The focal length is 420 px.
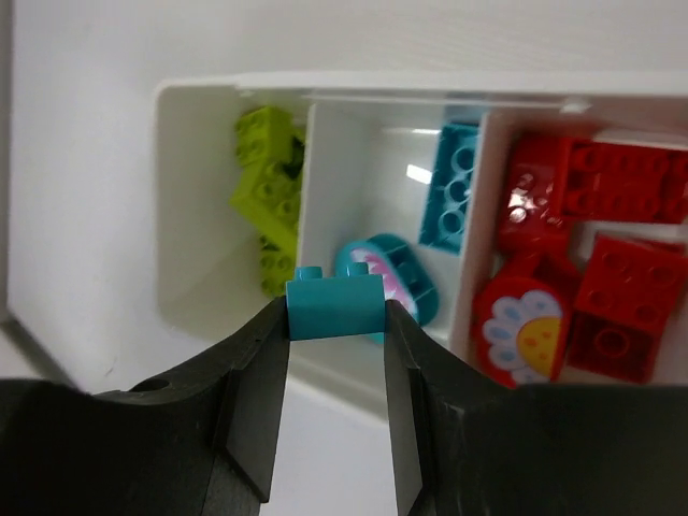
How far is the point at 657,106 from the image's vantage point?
0.124 m

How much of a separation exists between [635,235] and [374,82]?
5.34 inches

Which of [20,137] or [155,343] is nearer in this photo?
[155,343]

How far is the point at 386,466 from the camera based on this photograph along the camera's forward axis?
0.295 metres

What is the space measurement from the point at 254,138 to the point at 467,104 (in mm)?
145

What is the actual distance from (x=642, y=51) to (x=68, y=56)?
505mm

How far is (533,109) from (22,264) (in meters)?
0.665

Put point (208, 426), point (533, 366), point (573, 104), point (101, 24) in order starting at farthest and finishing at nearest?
point (101, 24) → point (533, 366) → point (573, 104) → point (208, 426)

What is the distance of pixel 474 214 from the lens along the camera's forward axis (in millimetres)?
171

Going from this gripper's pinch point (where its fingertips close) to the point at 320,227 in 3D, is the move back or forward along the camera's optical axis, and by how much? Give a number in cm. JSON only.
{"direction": "forward", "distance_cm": 8.2}

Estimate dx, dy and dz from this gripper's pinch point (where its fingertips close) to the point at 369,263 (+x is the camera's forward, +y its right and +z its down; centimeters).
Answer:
(8.5, 1.5, -1.4)

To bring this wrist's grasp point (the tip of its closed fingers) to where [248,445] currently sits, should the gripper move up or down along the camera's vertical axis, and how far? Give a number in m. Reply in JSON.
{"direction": "down", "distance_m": 0.021}

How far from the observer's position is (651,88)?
0.115 meters

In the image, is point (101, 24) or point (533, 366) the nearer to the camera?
point (533, 366)

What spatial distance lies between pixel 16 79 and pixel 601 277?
25.09 inches

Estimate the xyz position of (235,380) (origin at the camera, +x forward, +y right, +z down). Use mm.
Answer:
(79, -22, 24)

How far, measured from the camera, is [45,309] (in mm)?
548

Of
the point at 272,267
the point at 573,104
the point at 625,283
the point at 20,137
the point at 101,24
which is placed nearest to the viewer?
the point at 573,104

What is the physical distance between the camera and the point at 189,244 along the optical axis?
26.3cm

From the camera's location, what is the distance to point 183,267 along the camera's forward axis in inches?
10.36

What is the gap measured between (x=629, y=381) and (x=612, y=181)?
9.0 centimetres

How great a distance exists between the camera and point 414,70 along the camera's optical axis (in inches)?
9.59

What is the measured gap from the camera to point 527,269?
18.5 centimetres

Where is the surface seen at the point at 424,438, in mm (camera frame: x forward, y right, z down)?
(63, 11, 28)

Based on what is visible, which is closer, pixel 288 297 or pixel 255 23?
pixel 288 297

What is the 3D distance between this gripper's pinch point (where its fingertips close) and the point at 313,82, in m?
0.093

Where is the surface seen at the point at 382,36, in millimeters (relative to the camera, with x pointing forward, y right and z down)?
(250, 17, -131)
